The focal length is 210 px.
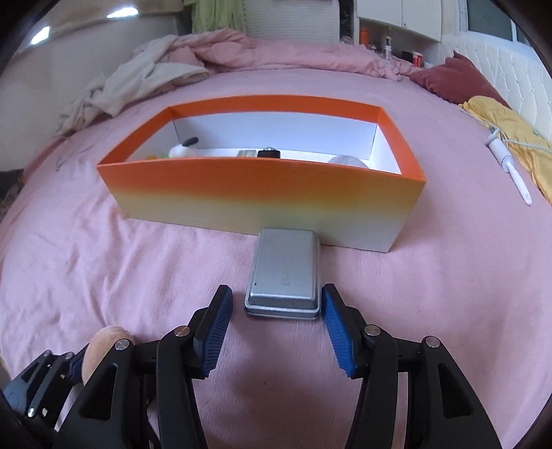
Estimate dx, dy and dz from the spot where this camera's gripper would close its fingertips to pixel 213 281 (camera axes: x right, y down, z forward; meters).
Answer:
(-0.041, -0.006, 0.002)

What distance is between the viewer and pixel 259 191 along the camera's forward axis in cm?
11.5

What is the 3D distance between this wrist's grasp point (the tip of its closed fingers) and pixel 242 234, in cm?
5.0

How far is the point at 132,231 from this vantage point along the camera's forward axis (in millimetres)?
160

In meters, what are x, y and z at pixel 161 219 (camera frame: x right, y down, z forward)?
(-0.096, -0.013, 0.160)

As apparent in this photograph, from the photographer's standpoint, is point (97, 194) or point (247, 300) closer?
point (247, 300)

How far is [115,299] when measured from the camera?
0.398 ft

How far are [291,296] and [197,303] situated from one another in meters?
0.061

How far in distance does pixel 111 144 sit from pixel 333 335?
50.4 cm

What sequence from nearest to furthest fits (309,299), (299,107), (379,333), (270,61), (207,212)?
1. (379,333)
2. (309,299)
3. (207,212)
4. (299,107)
5. (270,61)

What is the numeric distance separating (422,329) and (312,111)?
20.6cm

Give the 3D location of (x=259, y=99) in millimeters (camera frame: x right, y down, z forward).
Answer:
(-16, -136, 183)

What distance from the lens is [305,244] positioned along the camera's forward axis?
0.411 ft

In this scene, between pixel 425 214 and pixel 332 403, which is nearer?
pixel 332 403

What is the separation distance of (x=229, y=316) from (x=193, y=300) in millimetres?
29

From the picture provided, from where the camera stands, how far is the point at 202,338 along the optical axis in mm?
74

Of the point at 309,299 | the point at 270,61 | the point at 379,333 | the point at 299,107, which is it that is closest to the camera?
the point at 379,333

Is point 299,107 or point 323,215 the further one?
point 299,107

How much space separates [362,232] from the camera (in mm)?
125

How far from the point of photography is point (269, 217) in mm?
131

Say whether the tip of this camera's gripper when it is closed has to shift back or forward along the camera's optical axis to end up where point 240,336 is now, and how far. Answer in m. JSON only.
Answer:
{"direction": "back", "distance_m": 0.021}

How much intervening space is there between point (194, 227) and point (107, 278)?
0.089 m

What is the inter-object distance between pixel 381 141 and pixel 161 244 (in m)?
0.210

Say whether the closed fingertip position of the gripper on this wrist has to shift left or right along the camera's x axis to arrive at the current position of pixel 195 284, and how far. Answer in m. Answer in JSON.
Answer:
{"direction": "left", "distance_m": 0.054}

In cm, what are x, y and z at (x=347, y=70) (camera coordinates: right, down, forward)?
(30.4, -69.2, 65.9)

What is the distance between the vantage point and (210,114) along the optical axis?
0.202m

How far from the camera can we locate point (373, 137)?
0.609 ft
